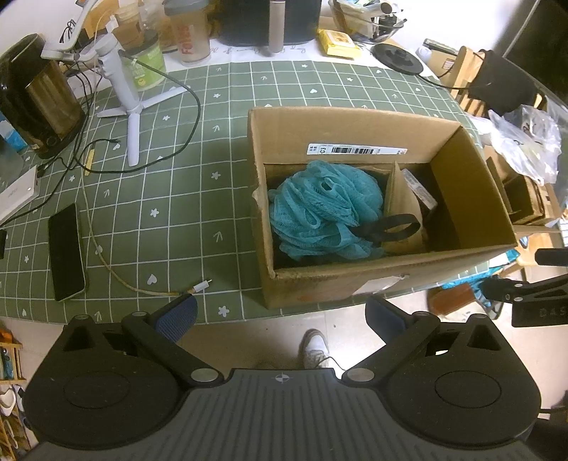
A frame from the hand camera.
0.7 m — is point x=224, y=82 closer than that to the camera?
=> yes
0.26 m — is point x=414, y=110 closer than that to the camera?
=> no
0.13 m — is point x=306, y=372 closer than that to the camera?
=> yes
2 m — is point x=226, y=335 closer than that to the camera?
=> yes
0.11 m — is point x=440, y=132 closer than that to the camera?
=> no
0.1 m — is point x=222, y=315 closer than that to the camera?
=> no
